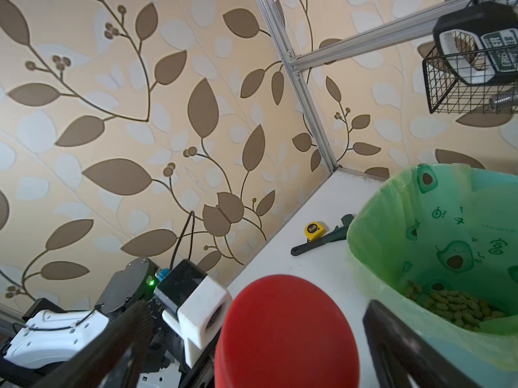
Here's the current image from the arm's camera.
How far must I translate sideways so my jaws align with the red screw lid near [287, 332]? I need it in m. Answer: 0.015 m right
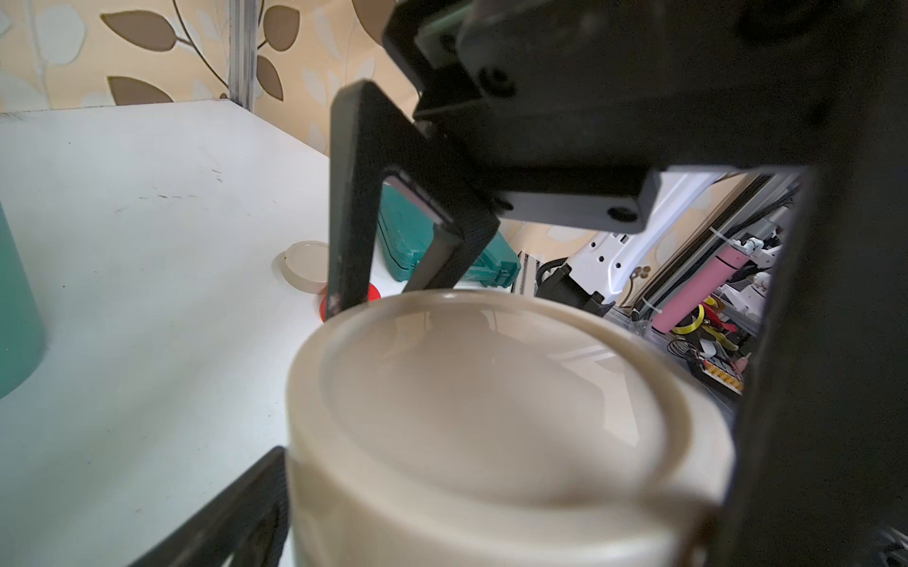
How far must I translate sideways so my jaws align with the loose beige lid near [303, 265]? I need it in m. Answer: 0.189 m left
